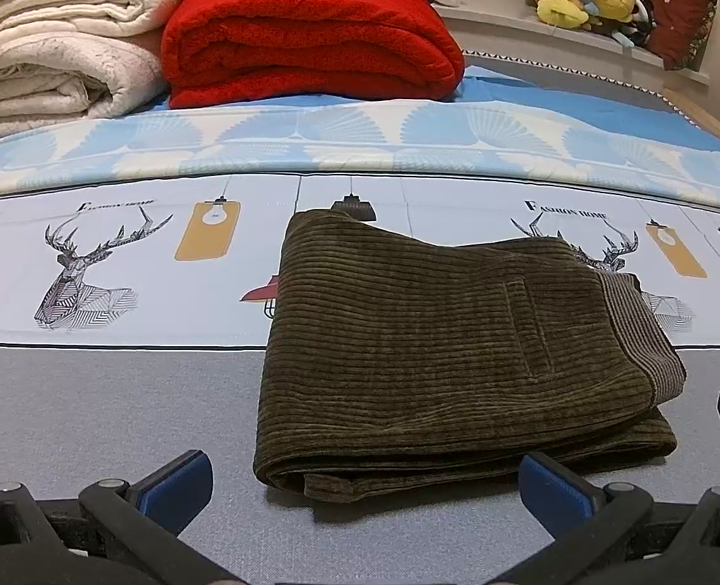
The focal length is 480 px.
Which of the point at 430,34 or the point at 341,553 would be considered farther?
the point at 430,34

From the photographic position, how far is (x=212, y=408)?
0.355m

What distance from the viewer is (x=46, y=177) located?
0.649 meters

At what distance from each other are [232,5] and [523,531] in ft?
2.856

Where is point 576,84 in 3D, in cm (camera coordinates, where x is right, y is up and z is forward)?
(60.8, 60.9, 115.9)

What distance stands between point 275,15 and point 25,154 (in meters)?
0.541

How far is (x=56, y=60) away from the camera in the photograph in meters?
0.710

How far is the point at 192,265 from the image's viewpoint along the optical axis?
1.609 feet

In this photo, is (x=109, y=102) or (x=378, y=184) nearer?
(x=378, y=184)

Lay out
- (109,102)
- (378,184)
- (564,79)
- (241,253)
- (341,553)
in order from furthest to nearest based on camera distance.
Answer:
1. (564,79)
2. (109,102)
3. (378,184)
4. (241,253)
5. (341,553)

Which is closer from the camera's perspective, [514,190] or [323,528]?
[323,528]

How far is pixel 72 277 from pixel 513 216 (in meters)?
0.544

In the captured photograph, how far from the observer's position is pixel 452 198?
61.4cm

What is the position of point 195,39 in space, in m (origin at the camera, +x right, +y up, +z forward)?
(-0.302, 0.474, 0.750)

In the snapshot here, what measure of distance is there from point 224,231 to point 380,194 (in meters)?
0.206

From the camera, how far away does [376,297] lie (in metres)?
0.381

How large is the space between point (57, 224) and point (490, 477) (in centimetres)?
61.3

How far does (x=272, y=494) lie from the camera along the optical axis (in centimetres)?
30.2

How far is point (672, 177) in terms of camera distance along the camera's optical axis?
74.9 cm

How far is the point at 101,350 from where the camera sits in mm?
395

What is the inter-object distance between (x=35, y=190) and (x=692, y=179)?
1.200 m

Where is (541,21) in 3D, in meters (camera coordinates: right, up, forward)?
(0.547, 0.853, 1.218)

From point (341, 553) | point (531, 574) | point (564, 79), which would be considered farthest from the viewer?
point (564, 79)
